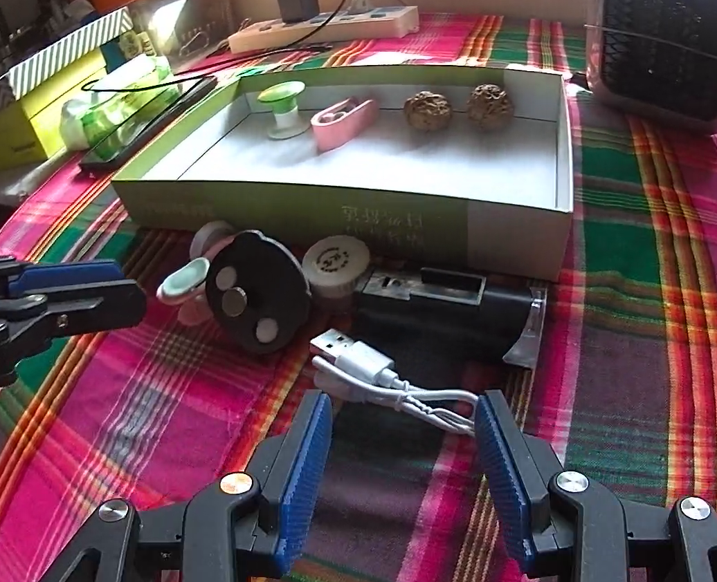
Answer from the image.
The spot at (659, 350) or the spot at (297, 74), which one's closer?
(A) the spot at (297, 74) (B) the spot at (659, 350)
(B)
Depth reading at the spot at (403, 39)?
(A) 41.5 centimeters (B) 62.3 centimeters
(A)
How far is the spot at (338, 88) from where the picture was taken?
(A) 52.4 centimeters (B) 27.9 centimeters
(B)
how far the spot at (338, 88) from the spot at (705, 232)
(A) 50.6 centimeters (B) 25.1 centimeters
(B)
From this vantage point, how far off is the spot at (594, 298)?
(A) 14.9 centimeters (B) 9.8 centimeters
(A)
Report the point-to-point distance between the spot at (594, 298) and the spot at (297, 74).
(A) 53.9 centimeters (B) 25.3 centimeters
(B)
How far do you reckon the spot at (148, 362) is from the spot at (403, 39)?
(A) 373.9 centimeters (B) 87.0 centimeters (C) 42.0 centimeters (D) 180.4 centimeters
(C)
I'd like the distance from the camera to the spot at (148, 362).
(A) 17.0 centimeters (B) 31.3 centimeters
(A)
